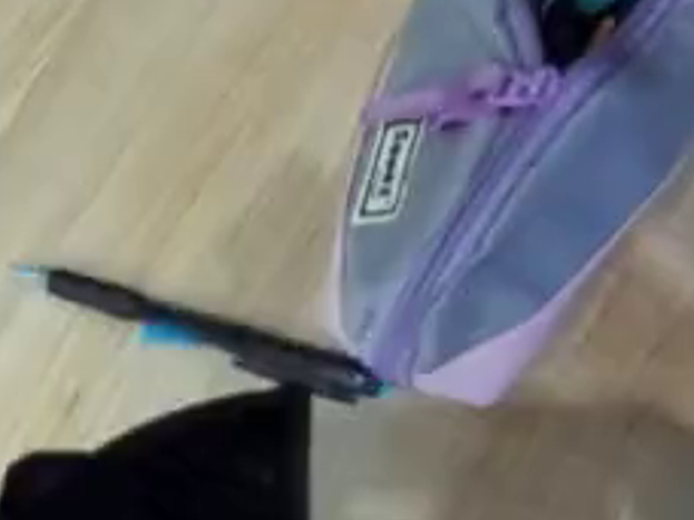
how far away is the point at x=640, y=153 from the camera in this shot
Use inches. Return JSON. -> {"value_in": 13.8}
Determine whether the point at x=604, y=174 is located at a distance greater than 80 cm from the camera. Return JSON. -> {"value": false}
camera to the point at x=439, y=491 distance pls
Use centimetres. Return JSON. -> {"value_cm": 38.1}
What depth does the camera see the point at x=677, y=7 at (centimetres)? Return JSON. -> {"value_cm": 32.7}
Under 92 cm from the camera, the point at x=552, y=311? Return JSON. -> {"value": true}
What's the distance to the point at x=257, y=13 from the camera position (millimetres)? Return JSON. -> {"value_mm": 431}
